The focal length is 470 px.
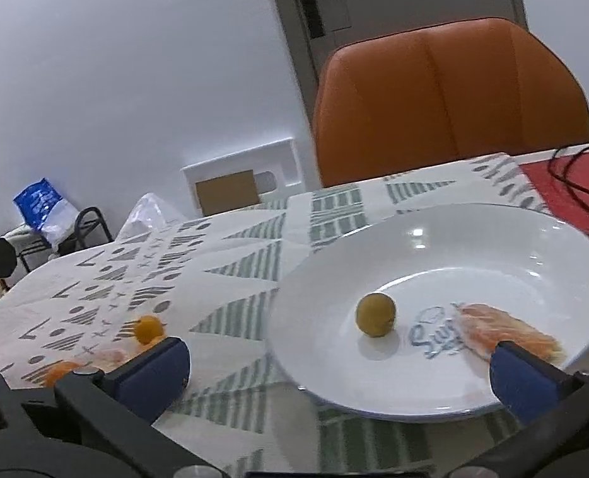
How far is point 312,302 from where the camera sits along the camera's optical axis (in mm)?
312

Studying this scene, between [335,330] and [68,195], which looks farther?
[68,195]

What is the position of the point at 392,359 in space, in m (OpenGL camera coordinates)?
(0.057, -0.072, -0.268)

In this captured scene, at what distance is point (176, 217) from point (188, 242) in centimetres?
131.7

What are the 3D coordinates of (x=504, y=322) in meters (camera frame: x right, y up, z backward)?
(0.115, -0.047, -0.238)

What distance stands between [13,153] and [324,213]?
2026 millimetres

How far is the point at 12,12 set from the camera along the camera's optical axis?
64.77 inches

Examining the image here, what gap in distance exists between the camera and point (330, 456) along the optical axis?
22.3cm

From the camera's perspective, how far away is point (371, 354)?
27.7 centimetres

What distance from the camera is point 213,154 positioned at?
6.029 feet

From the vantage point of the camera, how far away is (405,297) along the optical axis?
0.318 metres

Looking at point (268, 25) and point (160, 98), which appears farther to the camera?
point (160, 98)

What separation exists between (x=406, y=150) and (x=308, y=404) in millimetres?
580

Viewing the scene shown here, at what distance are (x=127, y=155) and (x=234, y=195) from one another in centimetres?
50.6

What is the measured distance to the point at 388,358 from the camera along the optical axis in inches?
10.64

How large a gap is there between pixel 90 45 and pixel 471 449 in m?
1.973

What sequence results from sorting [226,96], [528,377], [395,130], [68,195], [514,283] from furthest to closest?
[68,195] > [226,96] > [395,130] > [514,283] > [528,377]

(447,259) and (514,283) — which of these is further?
(447,259)

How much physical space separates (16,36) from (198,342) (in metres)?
2.037

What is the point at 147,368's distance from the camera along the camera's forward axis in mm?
112

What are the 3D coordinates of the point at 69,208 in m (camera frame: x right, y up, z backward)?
(-1.013, 0.133, -1.938)

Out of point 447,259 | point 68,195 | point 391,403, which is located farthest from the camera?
point 68,195

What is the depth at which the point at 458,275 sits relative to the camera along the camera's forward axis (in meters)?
0.318
